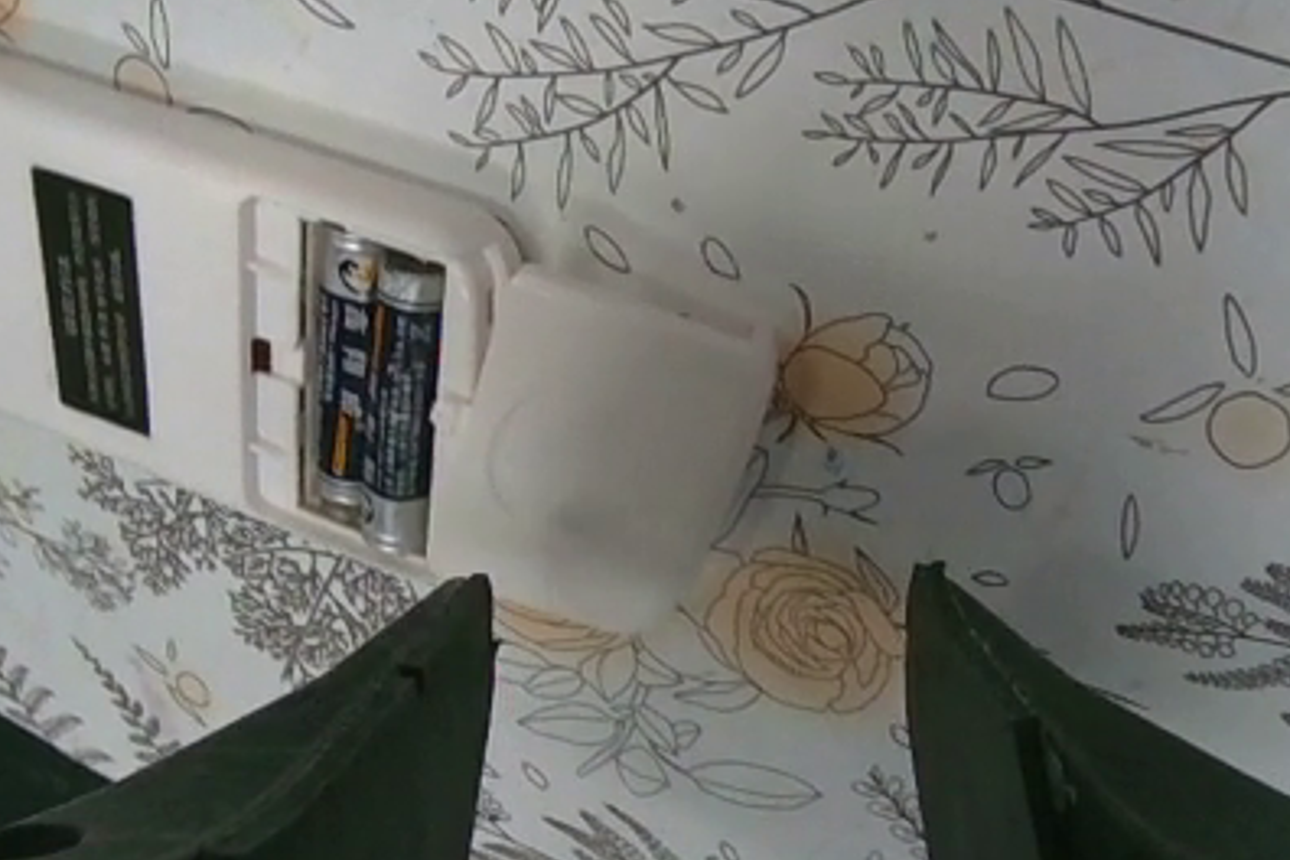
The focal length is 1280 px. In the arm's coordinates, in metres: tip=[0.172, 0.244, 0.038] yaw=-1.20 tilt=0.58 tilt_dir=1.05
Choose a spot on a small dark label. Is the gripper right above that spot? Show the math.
Small dark label: pixel (83, 219)
Spot straight below the gripper: (775, 512)
Gap right in the picture ≈ -0.091 m
Gap up in the picture ≈ 0.036 m
Picture right, in the arm's axes = (cos(yaw), sin(yaw)) = (cos(-1.20), sin(-1.20)) = (0.362, -0.932)
Picture up, in the arm's axes = (-sin(yaw), cos(yaw)) = (0.932, 0.362)
Move = gap right × picture right + gap up × picture up = -0.091 × (0.362, -0.932) + 0.036 × (0.932, 0.362) = (0.001, 0.098) m
Goal = tip + move = (0.172, 0.244) + (0.001, 0.098) = (0.173, 0.342) m
Distance to move = √(0.001² + 0.098²) = 0.098 m
Lined up (within 0.02 m)? 0.098 ≥ 0.02, so no
